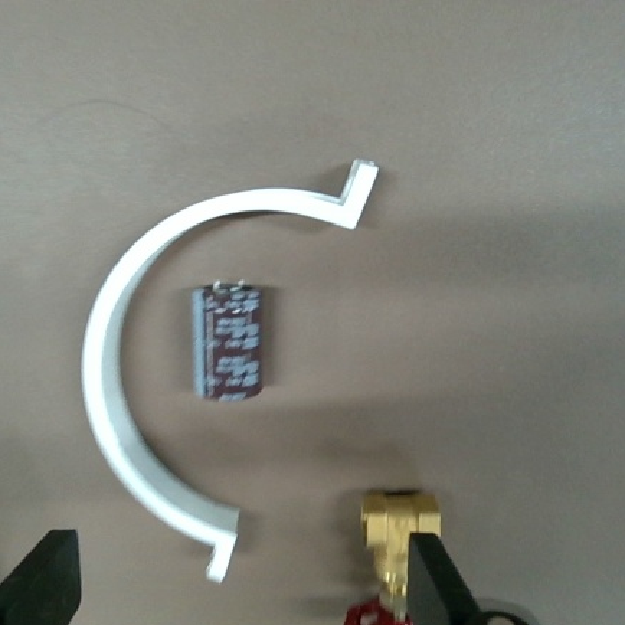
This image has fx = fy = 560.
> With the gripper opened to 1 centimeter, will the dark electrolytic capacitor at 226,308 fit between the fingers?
No.
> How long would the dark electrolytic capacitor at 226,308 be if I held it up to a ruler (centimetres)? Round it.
5
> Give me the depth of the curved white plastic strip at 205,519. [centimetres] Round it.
26
